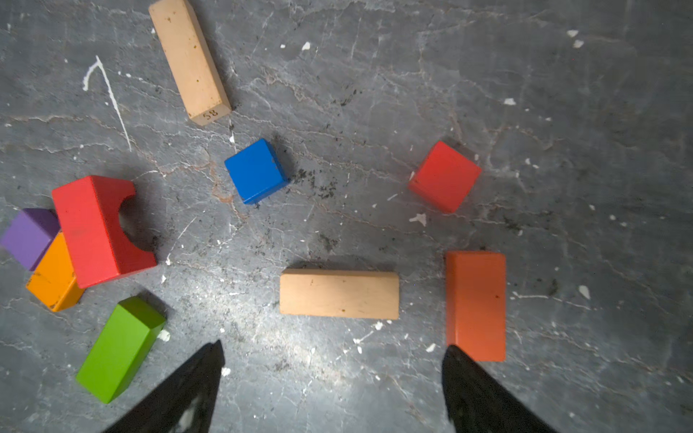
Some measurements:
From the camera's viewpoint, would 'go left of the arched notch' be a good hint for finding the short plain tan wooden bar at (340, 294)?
no

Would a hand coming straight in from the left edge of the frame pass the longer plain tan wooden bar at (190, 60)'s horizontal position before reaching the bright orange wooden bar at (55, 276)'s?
no

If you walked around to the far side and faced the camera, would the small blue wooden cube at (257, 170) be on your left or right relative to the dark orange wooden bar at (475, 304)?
right

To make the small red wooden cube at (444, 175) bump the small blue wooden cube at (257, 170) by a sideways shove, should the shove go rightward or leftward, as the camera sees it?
leftward

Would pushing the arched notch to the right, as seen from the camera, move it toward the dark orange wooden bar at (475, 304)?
yes

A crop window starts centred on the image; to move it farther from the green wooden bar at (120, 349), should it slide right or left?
right

